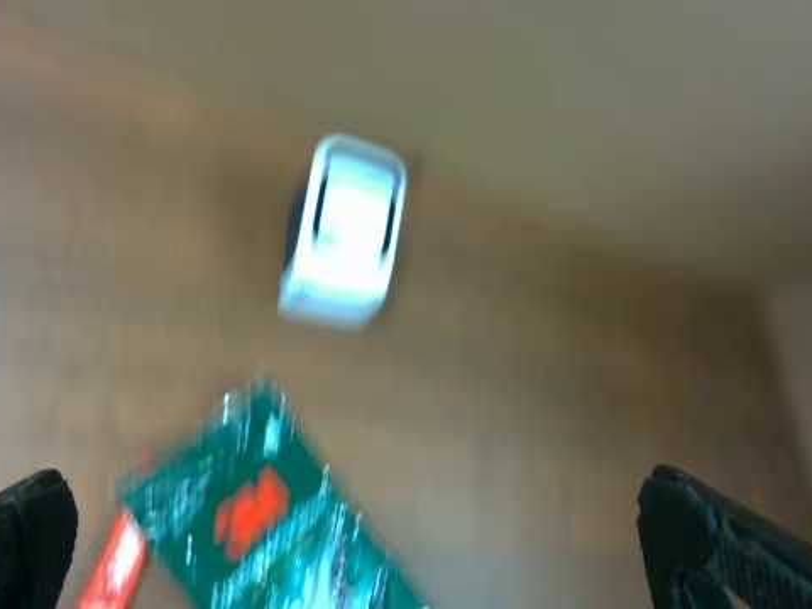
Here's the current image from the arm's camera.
> Is the teal packet at <254, 530> less than 0.2 metres away from the gripper tips or not? Return a boolean.
False
